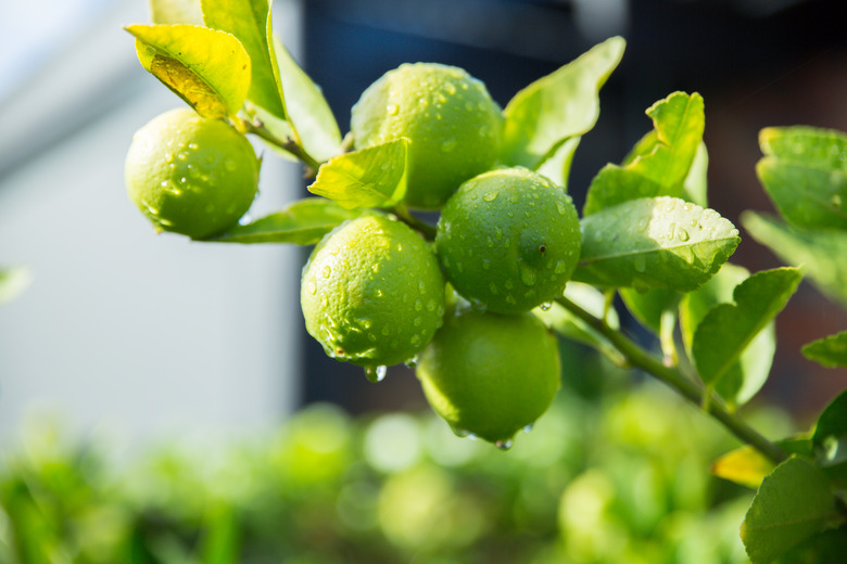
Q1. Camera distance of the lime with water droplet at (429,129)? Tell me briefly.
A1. The camera is separated from the lime with water droplet at (429,129) by 35.3 centimetres.

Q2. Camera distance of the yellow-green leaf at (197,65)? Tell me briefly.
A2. The camera is separated from the yellow-green leaf at (197,65) by 32.2 centimetres.

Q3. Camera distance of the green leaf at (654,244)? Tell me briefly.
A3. The camera is separated from the green leaf at (654,244) by 33.2 centimetres.

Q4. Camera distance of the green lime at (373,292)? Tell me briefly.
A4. The camera is separated from the green lime at (373,292) by 32.0 centimetres.

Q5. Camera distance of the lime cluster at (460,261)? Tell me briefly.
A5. The camera is separated from the lime cluster at (460,261) by 33.3 centimetres.

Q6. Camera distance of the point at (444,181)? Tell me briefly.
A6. The camera is separated from the point at (444,181) by 35.8 centimetres.

